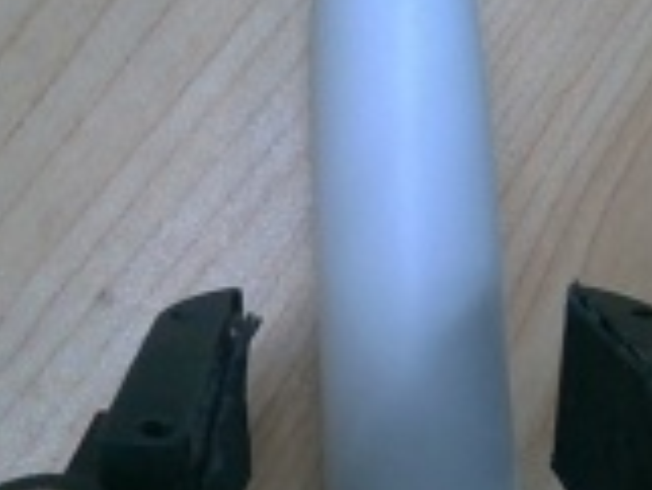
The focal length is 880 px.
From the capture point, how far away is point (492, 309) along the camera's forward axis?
0.316ft

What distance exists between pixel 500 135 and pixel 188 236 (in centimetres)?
5.0

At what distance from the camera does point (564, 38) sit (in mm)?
139

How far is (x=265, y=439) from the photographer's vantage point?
0.126 metres

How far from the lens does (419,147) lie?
115 millimetres

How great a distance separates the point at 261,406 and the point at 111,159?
1.71 inches

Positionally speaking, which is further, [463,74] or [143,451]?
[463,74]

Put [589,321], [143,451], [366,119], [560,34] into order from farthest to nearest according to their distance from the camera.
[560,34] > [366,119] > [589,321] > [143,451]

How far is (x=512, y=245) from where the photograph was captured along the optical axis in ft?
0.435

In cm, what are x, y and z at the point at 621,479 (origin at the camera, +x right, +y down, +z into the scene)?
(2.8, 2.3, 8.3)

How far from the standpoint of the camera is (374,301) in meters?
0.104

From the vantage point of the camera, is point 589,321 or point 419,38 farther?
point 419,38

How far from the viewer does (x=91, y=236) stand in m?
0.131

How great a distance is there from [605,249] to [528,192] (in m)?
0.014

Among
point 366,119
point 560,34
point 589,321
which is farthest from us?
point 560,34

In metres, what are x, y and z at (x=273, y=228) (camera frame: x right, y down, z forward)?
(-0.008, -0.002, 0.132)

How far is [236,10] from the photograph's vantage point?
138 millimetres

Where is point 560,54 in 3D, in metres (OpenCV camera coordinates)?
(0.036, -0.029, 0.139)

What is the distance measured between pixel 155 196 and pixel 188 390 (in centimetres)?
5.9

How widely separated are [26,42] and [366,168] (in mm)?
59

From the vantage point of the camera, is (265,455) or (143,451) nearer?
(143,451)

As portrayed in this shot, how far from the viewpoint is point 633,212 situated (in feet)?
0.441
